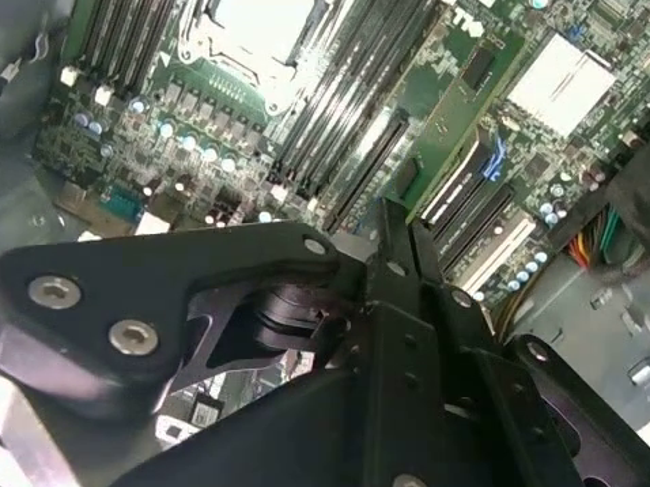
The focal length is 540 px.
Q1. what's the real distance pixel (x=575, y=335) to pixel (x=99, y=363)
(in millimeters)
A1. 296 mm.

Q2. does pixel (x=388, y=109) exceed 100 mm in distance from the camera
Answer yes or no.
A2. Yes.

Q3. Which one is closer to the lens, pixel (x=458, y=197) or pixel (x=490, y=354), in this image?
A3. Pixel (x=490, y=354).

Q4. Depth of pixel (x=99, y=363) from the viewer, in millimeters?
A4. 67 mm.

Q5. In three-dimensional space, how far apart are pixel (x=490, y=354) and pixel (x=388, y=109), in millimeters?
A5. 238 mm.

Q6. Give an estimate of the distance between pixel (x=573, y=60) and pixel (x=362, y=184). (in millimeters)
A6. 136 mm.

Q7. I'd like the distance from the camera to pixel (x=362, y=184). (in millimeters)
A7. 333 mm.

